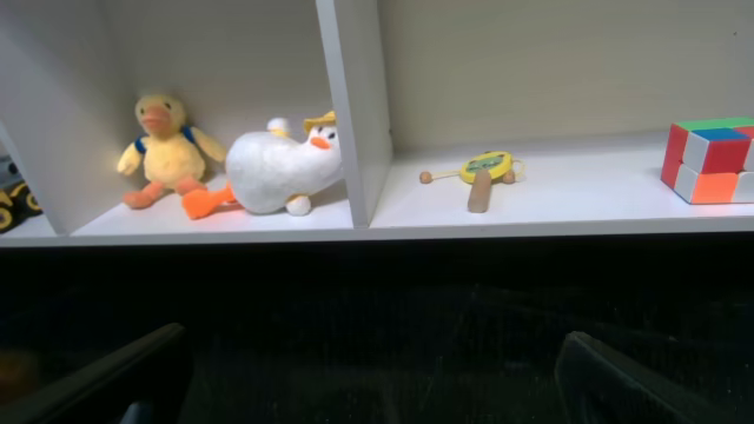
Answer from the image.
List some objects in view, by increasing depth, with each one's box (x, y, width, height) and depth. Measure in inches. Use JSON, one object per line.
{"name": "colorful puzzle cube", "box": [661, 118, 93, 86], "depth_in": 10.6}
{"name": "white plush duck", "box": [183, 112, 159, 107], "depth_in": 13.3}
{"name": "yellow rattle drum", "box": [419, 151, 106, 62], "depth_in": 14.2}
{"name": "yellow plush duck", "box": [117, 95, 110, 113], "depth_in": 16.7}

